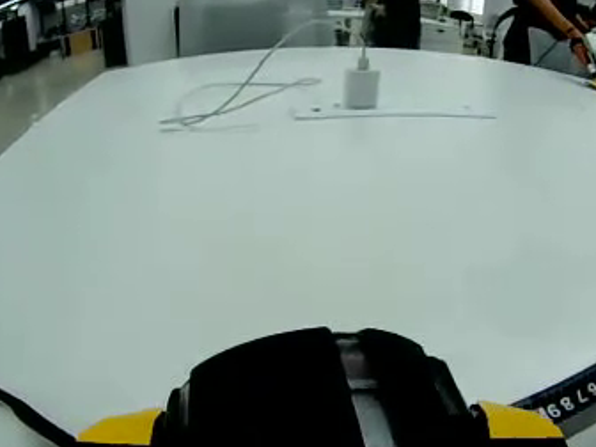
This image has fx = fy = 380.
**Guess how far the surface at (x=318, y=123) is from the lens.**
Maybe 44.8 centimetres.

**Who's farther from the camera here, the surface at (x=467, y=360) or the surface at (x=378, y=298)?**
The surface at (x=378, y=298), I'd say.

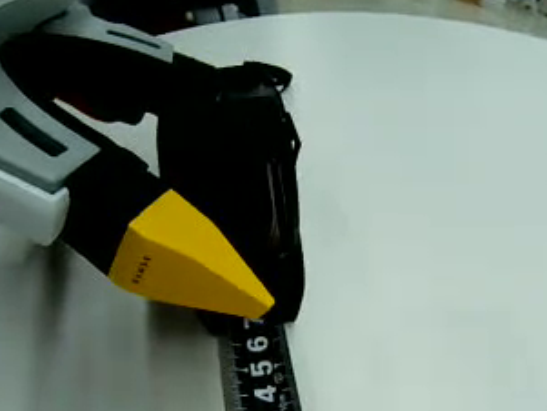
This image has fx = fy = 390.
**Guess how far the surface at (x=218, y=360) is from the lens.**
Maybe 14.6 centimetres.

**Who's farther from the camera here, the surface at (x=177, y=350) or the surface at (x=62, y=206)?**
The surface at (x=177, y=350), I'd say.

